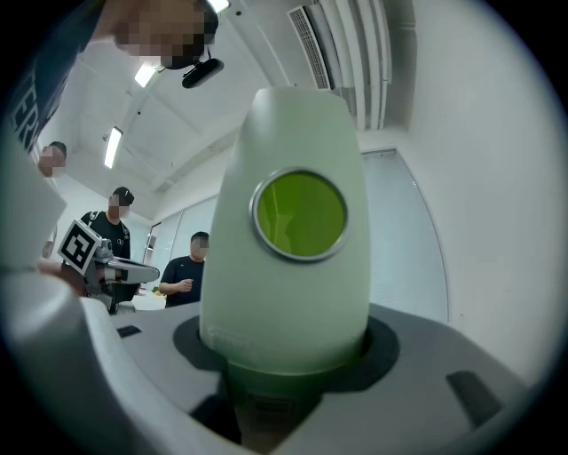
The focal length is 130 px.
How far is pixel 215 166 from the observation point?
90.32 inches

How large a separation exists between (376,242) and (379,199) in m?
0.364

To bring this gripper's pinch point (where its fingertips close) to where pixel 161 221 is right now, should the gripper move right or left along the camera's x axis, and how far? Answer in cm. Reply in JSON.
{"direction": "left", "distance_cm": 305.8}

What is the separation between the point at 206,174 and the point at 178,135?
3.468ft

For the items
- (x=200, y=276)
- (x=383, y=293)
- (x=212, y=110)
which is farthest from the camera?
(x=212, y=110)

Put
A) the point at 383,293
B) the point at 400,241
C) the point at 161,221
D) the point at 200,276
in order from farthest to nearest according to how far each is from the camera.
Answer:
1. the point at 161,221
2. the point at 200,276
3. the point at 400,241
4. the point at 383,293

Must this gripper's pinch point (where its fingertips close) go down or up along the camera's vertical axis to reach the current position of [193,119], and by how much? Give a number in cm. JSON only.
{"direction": "up", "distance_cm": 199.1}

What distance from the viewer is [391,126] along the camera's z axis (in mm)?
1154

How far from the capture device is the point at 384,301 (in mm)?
679

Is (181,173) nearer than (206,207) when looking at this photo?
No

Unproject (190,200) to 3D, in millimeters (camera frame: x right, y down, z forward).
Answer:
(-1770, -500, 2183)

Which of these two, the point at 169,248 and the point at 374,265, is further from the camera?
the point at 169,248

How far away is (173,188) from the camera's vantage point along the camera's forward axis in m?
3.024

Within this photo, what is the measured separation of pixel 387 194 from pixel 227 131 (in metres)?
2.488

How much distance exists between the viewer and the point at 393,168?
98.5cm

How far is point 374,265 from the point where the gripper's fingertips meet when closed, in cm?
94.6

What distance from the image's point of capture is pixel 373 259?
812 millimetres

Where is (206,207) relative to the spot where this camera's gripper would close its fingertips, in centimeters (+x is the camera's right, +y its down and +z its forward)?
(-118.2, -35.0, 174.1)

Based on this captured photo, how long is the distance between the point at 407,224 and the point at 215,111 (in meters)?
3.006

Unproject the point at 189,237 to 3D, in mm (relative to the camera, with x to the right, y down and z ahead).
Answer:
(-1430, 159, 1759)

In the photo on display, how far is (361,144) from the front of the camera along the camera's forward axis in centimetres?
122.0

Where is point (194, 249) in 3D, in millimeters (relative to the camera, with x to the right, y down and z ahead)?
(-849, 209, 1116)

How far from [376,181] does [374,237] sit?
1.709 feet

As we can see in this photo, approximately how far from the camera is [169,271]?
0.917m

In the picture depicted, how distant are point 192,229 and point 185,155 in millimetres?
1866

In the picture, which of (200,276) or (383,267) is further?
(200,276)

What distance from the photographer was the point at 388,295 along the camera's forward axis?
68.4 cm
